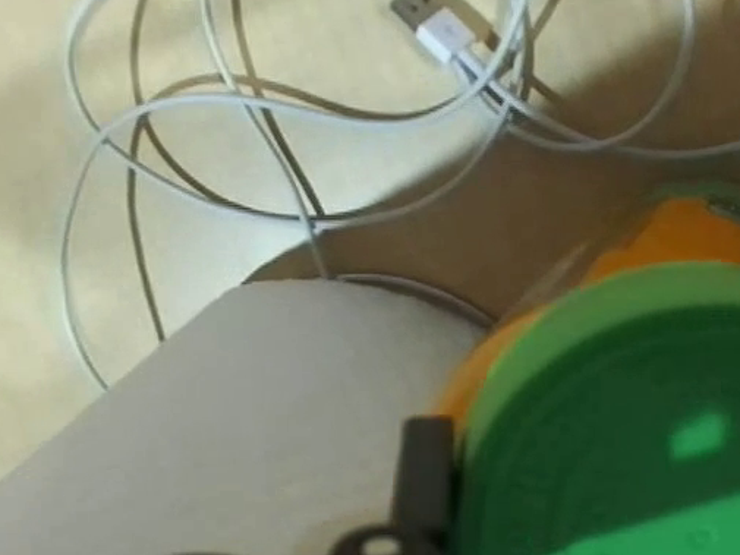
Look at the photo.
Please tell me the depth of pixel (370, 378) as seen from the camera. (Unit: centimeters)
31 cm
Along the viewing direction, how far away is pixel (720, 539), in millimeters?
148 mm
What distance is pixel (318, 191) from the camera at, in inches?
15 in
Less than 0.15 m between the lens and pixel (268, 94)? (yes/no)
No
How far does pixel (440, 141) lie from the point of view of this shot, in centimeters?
36 cm
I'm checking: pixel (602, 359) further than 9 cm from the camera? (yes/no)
Yes
